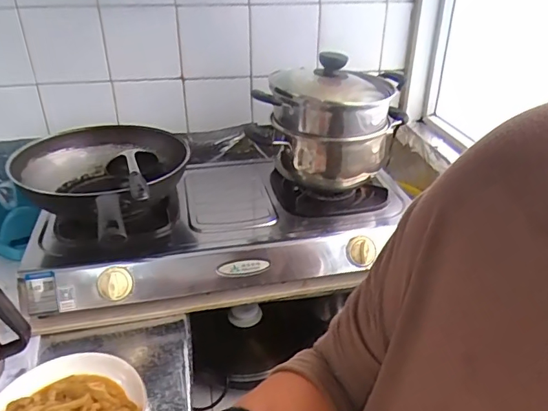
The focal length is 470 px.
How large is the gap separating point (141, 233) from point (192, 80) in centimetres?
42.6

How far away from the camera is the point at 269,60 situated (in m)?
1.099

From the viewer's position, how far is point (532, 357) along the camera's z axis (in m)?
0.195

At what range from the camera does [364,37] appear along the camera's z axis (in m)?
1.064

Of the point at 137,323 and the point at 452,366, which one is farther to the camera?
the point at 137,323

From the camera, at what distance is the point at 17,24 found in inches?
39.77

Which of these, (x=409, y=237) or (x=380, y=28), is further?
(x=380, y=28)

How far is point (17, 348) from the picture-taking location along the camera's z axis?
0.696m

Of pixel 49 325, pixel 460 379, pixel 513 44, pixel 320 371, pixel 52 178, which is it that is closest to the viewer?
pixel 460 379

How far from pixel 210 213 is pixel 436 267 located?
665mm

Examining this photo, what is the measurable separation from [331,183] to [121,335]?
0.459 m

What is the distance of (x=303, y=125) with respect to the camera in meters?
0.884

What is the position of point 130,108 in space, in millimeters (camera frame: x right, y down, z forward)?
(-339, -228, 1114)

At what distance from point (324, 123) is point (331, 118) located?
0.017 meters

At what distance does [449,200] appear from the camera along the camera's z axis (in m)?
0.271

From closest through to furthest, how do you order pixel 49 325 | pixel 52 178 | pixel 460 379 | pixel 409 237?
pixel 460 379 → pixel 409 237 → pixel 49 325 → pixel 52 178

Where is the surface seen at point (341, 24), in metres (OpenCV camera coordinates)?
(0.148, -0.396, 1.036)

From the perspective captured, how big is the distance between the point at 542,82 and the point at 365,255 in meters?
0.562

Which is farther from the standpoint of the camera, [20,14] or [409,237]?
[20,14]

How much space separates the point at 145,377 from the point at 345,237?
1.306 feet

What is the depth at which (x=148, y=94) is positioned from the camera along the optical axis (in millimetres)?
1074

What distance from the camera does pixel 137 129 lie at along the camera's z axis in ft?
3.125

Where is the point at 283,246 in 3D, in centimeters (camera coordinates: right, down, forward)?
(1.6, 7.1, 81.9)
